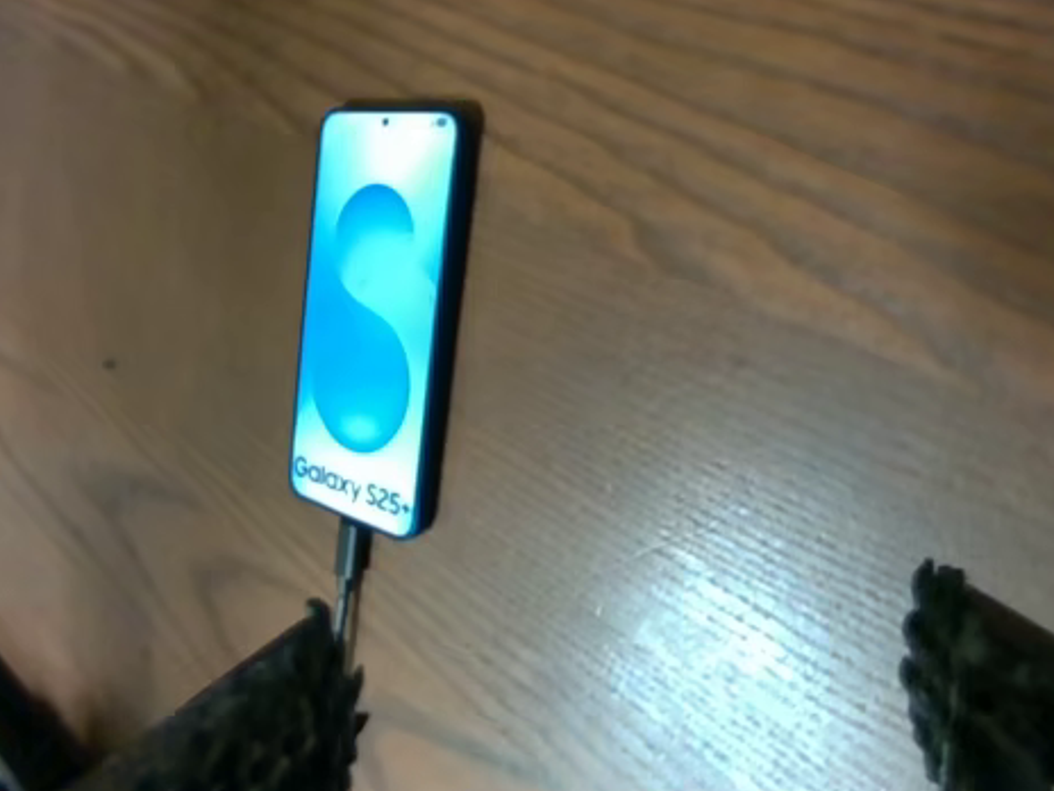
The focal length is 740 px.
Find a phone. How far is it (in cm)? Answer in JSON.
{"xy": [396, 146], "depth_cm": 26.3}
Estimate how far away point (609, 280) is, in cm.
23.5
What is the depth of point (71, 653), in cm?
42.3
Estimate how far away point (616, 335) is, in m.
0.235
